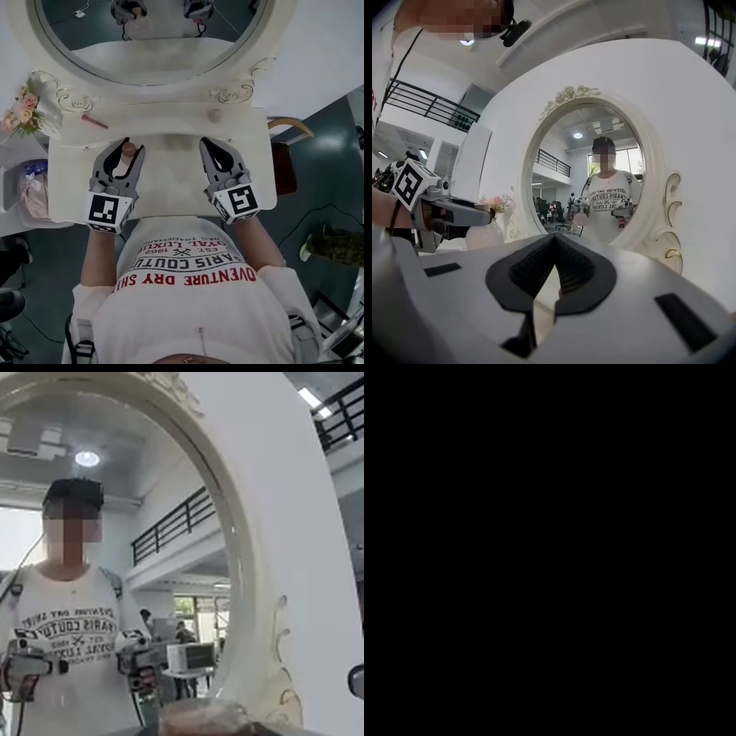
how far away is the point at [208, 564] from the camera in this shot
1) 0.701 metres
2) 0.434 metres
2

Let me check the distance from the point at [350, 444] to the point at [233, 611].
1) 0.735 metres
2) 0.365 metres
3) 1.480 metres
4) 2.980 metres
4

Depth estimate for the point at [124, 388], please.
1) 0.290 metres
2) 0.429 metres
2

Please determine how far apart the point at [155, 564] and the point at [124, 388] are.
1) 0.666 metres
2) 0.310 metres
2

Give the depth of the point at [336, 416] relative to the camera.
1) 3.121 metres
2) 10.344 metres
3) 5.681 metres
1

